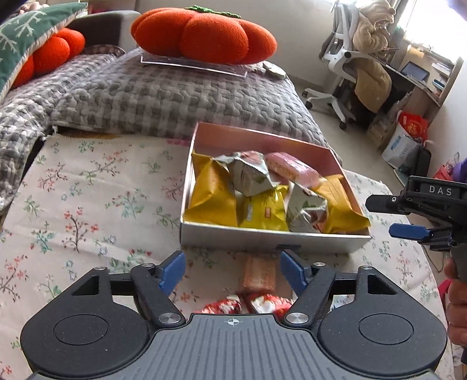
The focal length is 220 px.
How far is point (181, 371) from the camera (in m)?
0.039
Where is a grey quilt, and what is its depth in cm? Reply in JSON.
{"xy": [163, 96], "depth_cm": 32.4}
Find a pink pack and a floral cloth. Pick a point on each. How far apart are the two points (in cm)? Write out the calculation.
Pink pack: at (292, 168), depth ≈ 31.1 cm
Floral cloth: at (96, 187), depth ≈ 25.0 cm
Offset across the image ≈ 27.1 cm
Depth offset = 31.1 - 25.0 = 6.1 cm
Straight-line distance = sqrt(offset across the image^2 + depth offset^2) = sqrt(27.1^2 + 6.1^2) = 27.8 cm
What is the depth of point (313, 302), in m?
0.067
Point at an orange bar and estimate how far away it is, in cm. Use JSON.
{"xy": [259, 275], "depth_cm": 21.9}
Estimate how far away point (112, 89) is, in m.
0.300
